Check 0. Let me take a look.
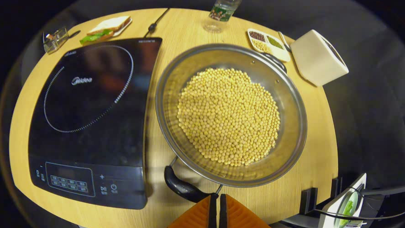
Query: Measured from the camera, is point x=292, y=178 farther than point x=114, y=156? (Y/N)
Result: Y
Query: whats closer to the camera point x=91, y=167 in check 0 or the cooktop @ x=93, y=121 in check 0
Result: point x=91, y=167 in check 0
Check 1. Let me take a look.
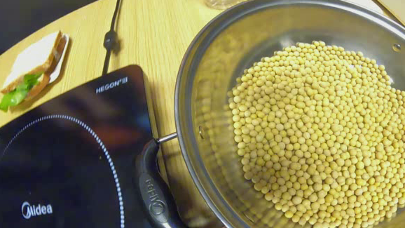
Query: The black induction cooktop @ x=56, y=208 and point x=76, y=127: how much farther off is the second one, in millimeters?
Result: 39
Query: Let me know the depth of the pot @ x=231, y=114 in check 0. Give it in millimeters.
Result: 258
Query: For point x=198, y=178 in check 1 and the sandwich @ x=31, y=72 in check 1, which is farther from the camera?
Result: sandwich @ x=31, y=72 in check 1
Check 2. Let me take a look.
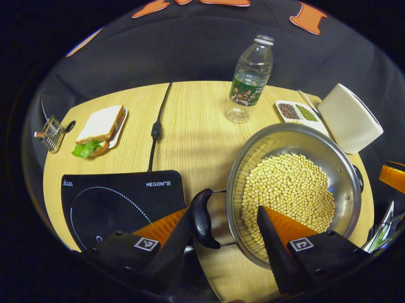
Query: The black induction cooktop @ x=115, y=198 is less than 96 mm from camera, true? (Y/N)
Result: N
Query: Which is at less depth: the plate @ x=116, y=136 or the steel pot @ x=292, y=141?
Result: steel pot
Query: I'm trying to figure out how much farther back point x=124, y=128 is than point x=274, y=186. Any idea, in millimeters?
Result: 82
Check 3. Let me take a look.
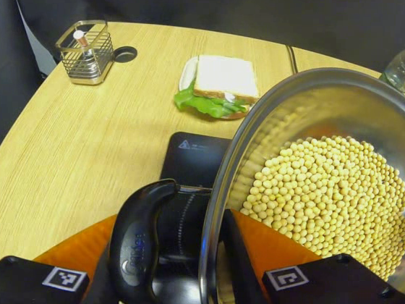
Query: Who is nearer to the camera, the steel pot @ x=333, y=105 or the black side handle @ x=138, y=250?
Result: black side handle
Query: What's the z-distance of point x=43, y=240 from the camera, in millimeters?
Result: 210
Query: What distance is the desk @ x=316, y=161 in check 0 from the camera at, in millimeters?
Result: 274
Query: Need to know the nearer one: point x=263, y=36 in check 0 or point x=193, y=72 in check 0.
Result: point x=193, y=72 in check 0
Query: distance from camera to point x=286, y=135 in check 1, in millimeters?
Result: 172
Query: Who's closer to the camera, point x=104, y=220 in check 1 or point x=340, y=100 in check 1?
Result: point x=104, y=220 in check 1
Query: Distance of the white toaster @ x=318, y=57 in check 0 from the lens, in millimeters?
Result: 268
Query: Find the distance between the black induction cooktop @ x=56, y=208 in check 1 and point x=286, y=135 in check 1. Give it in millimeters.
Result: 200
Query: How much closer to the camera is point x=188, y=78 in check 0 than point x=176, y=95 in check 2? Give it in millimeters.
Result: 80
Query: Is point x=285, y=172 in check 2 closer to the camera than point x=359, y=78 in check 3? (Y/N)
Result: N
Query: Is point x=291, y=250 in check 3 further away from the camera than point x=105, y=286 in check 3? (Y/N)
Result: Y
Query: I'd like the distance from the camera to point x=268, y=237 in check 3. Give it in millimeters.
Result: 115
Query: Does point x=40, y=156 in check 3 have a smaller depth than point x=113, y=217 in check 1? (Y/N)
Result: N
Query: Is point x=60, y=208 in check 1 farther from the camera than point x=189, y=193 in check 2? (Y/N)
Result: N
